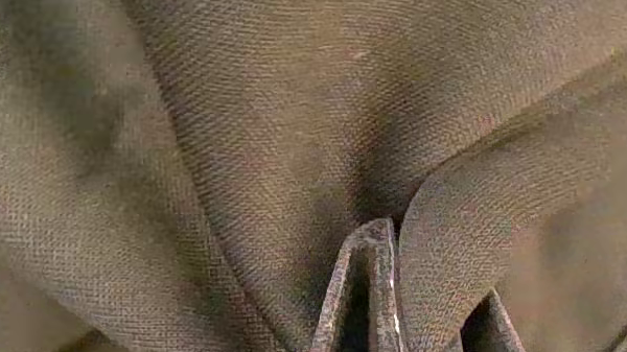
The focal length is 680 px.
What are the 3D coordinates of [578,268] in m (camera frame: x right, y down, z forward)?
(0.089, 0.031, 0.223)

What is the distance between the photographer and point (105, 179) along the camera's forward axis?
0.464ft

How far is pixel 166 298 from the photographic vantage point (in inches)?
5.49

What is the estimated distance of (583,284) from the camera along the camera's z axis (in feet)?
0.724

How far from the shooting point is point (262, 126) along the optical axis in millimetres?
133

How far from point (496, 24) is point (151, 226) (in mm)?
80

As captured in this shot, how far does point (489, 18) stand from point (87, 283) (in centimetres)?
9.4

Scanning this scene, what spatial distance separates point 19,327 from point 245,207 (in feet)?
0.315

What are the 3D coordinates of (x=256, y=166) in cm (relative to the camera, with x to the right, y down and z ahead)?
(-1.1, -0.1, 13.4)

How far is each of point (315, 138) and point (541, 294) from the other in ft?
0.397

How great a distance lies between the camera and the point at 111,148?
5.59 inches

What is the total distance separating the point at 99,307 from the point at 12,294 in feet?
0.230

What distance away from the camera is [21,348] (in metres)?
0.189

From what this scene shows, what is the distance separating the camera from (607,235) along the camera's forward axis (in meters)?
0.227

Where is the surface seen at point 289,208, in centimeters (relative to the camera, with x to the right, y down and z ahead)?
(-0.5, 0.7, 13.4)

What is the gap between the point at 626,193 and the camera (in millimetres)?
233

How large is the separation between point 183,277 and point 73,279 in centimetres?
2.1

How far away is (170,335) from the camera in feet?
0.452
